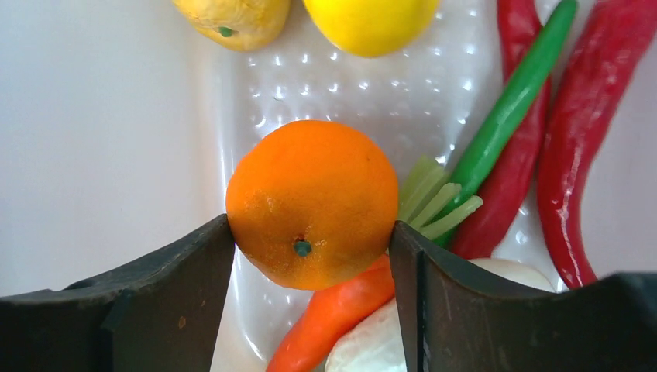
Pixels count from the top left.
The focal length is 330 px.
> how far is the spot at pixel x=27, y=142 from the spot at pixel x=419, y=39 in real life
17.8 centimeters
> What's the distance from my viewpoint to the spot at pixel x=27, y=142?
11.7 centimeters
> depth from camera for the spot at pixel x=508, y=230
17.3 centimeters
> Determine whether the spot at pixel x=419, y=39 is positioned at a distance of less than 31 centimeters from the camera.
yes
